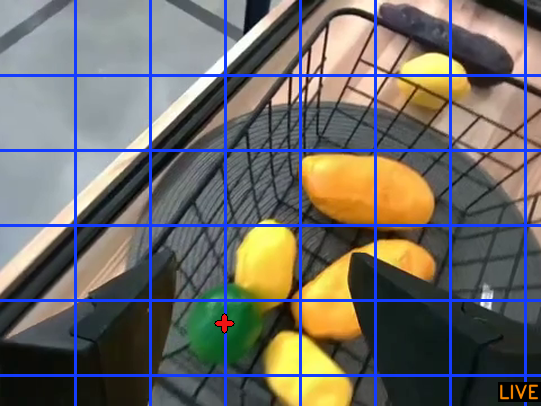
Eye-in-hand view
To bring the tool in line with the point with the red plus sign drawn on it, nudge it left.
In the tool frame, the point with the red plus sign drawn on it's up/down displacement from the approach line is 9.7 cm down.
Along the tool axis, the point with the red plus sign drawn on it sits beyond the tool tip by 10.1 cm.
